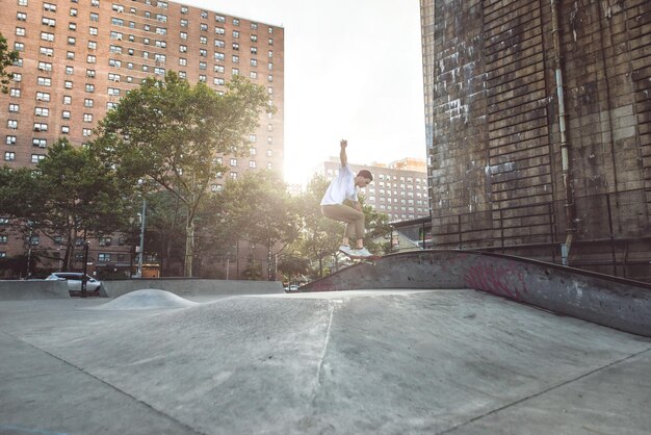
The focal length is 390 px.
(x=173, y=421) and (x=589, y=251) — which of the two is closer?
(x=173, y=421)

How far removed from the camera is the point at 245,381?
2.62 meters

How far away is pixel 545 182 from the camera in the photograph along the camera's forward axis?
12.5 metres

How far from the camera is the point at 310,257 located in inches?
2044

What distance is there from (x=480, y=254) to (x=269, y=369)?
19.8 feet

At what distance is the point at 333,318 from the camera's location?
3627 millimetres

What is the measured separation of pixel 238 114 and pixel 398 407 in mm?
25122

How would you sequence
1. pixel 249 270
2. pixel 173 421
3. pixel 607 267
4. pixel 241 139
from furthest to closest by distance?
pixel 249 270 → pixel 241 139 → pixel 607 267 → pixel 173 421

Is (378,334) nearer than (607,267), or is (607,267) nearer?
(378,334)

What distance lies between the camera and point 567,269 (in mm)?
6547

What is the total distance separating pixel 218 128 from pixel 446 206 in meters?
16.7

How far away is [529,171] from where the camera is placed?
1291 centimetres

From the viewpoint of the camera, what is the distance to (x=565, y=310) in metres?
6.57

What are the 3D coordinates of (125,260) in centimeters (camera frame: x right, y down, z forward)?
(-3250, 701, 6375)

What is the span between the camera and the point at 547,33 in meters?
12.9

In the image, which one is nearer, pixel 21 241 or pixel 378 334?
pixel 378 334

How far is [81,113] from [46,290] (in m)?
60.4

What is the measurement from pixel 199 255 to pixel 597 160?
43.4 metres

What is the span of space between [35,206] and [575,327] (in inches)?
1710

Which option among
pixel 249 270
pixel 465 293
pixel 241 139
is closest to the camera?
pixel 465 293

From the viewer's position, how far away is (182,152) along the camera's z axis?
1000 inches

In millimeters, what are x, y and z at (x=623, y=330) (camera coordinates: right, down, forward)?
(4597, 1741, 6059)

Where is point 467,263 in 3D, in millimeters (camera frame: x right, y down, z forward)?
(2861, 933, 7914)
